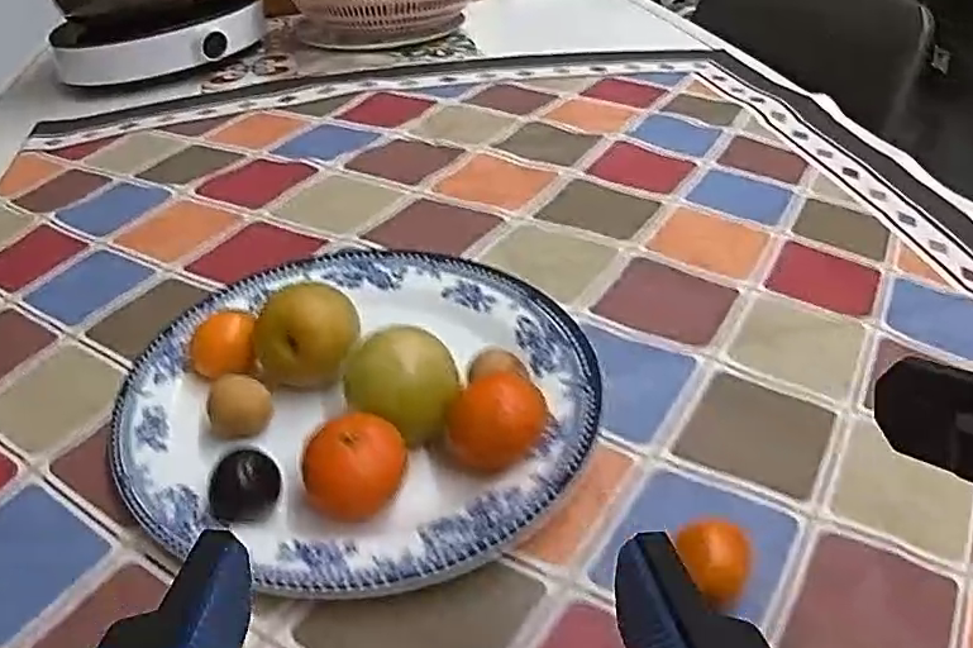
With respect to the camera, is the pink basket @ (381, 0) moved farther or closer when it's brought to the orange @ (353, 463)?
(1) closer (2) farther
Answer: (1) closer
If the robot picked up the pink basket @ (381, 0) and carried it to the blue-and-white plate @ (444, 520), would that object end up farther from the camera or closer to it than where it started?
(1) farther (2) closer
Answer: (2) closer
To get to the pink basket @ (381, 0), does the orange @ (353, 463) need to travel up or down in the frame?
(1) up (2) down
Answer: (1) up
With respect to the picture, does the pink basket @ (381, 0) head down or up to reach the blue-and-white plate @ (444, 520)?
(1) up (2) down
Answer: (2) down
Considering the gripper fingers open to 6.5 cm, is the orange @ (353, 463) narrow enough to fit between them?
(1) No (2) Yes
Answer: (2) Yes
